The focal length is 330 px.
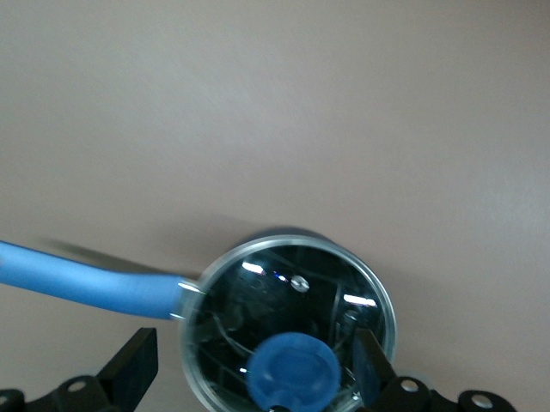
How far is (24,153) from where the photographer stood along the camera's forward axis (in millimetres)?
317

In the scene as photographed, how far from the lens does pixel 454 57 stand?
32.1 cm

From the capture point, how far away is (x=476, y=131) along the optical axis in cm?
33.6

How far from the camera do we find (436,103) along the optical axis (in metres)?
0.33

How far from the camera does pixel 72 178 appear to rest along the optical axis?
323 mm

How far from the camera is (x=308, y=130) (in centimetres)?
33.0

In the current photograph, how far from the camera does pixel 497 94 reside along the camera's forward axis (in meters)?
0.33

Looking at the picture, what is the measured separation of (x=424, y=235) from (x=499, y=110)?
0.14 meters

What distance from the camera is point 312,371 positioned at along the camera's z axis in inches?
8.59

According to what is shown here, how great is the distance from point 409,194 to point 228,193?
0.611 feet

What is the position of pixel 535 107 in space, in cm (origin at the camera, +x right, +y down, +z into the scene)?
(25.9, -10.2, 33.1)

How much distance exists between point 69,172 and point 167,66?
0.14 metres

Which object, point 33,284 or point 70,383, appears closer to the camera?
point 70,383

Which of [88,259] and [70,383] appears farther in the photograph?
[88,259]

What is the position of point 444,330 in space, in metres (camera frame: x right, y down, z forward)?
(0.186, 0.135, 0.367)

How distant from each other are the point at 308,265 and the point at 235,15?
239 millimetres

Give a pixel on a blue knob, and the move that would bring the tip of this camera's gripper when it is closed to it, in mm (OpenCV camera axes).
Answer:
(293, 372), offset (21, 45, 54)

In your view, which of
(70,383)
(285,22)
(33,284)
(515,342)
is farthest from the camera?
(515,342)

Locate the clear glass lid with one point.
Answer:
[287,287]
